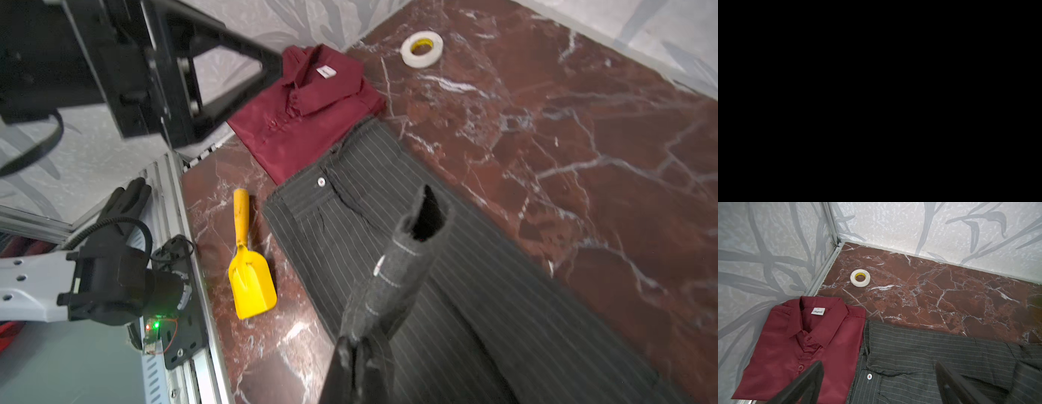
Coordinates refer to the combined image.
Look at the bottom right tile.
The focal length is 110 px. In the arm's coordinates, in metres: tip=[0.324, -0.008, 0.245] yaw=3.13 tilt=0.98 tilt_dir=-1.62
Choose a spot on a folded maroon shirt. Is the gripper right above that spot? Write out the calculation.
Folded maroon shirt: at (802, 342)
Where the gripper would land: (873, 370)
Error right in the image ≈ -0.190 m
Error up in the image ≈ 0.064 m
Image right, in the arm's axes = (cos(yaw), sin(yaw)) = (cos(3.13), sin(3.13)) = (-1.000, 0.012)
Image up, in the arm's axes = (-sin(yaw), cos(yaw)) = (-0.012, -1.000)
Move = error right × image right + error up × image up = -0.190 × (-1.000, 0.012) + 0.064 × (-0.012, -1.000) = (0.189, -0.066) m
Goal = tip + move = (0.324, -0.008) + (0.189, -0.066) = (0.513, -0.074) m
Length of the move = √(0.189² + (-0.066)²) = 0.200 m
Lined up (within 0.02 m)? 0.200 ≥ 0.02, so no
